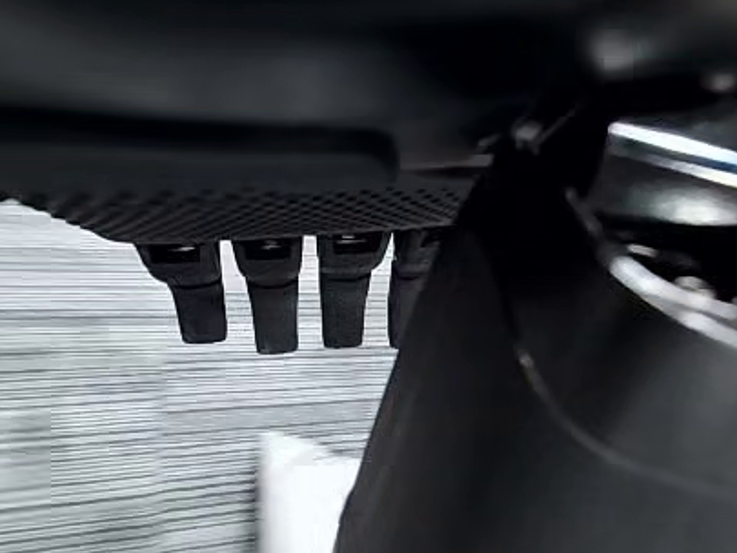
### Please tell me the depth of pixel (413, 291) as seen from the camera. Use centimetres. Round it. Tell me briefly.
13 centimeters.

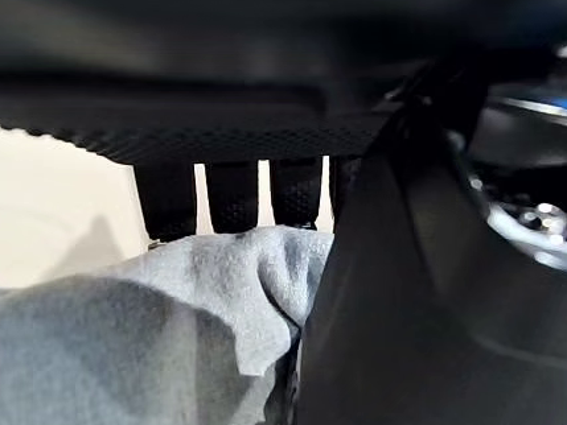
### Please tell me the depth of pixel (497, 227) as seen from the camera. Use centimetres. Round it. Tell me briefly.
5 centimeters.

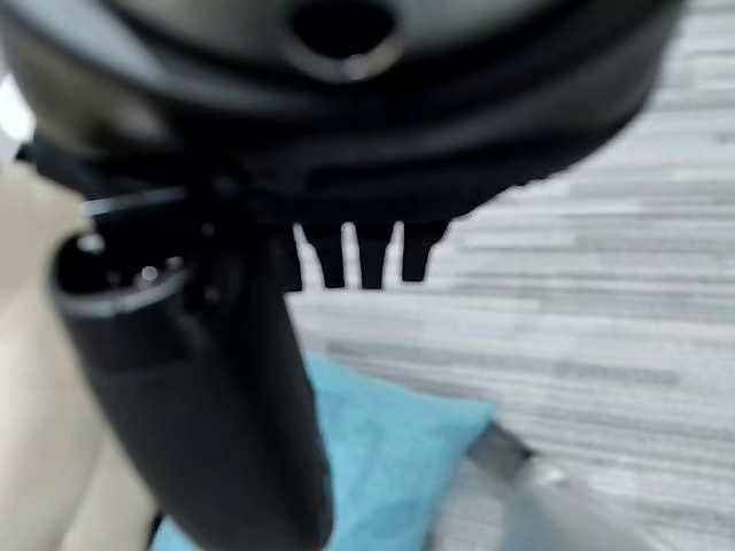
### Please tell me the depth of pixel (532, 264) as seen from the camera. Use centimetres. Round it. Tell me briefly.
60 centimeters.

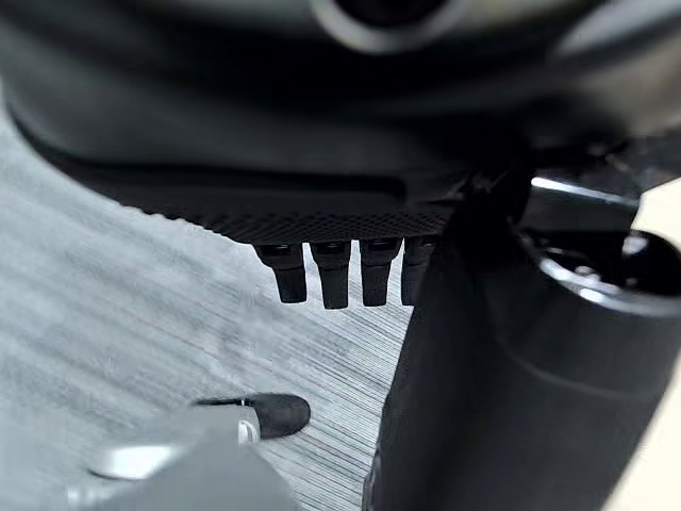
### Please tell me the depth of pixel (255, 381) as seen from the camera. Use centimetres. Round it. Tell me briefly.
50 centimeters.

